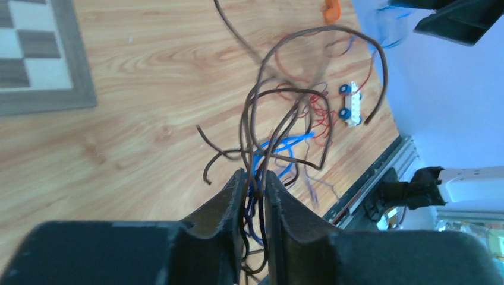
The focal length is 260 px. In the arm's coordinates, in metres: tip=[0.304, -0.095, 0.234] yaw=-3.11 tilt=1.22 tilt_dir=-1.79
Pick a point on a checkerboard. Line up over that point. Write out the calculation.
Checkerboard: pixel (34, 66)
Spot straight below the gripper: (152, 193)
Error right in the image ≈ -0.138 m
Error up in the image ≈ 0.118 m
Image right, in the arm's axes = (cos(yaw), sin(yaw)) = (cos(-3.11), sin(-3.11)) = (-1.000, -0.032)
Image up, in the arm's axes = (-sin(yaw), cos(yaw)) = (0.032, -1.000)
Move = error right × image right + error up × image up = -0.138 × (-1.000, -0.032) + 0.118 × (0.032, -1.000) = (0.142, -0.114) m
New position = tip + move = (0.304, -0.095) + (0.142, -0.114) = (0.446, -0.209) m
Distance to move = √(0.142² + (-0.114)²) = 0.182 m
Lined up before moving (within 0.02 m)? 0.182 ≥ 0.02, so no
